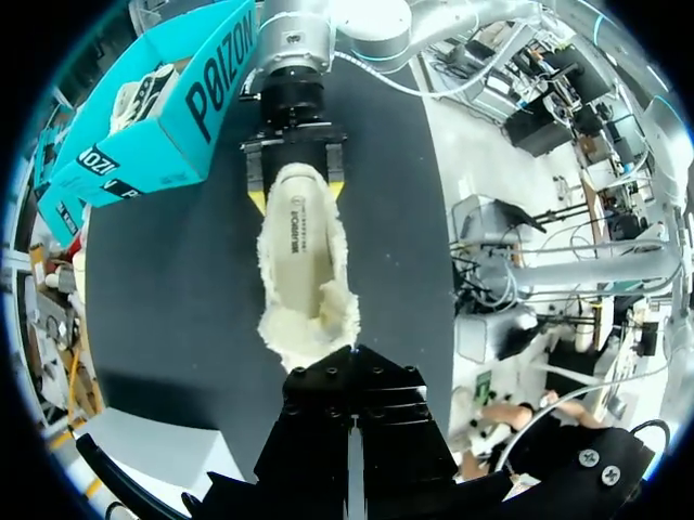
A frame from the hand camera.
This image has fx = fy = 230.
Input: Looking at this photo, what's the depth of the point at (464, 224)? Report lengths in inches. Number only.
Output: 38.3
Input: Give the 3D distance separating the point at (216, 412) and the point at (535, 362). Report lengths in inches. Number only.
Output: 90.9
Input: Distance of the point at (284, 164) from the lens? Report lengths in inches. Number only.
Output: 11.7
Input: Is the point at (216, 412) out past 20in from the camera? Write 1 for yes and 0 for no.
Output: 0
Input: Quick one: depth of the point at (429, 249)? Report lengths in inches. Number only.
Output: 13.5
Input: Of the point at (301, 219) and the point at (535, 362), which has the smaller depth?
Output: point at (301, 219)
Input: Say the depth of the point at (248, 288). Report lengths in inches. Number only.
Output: 10.6
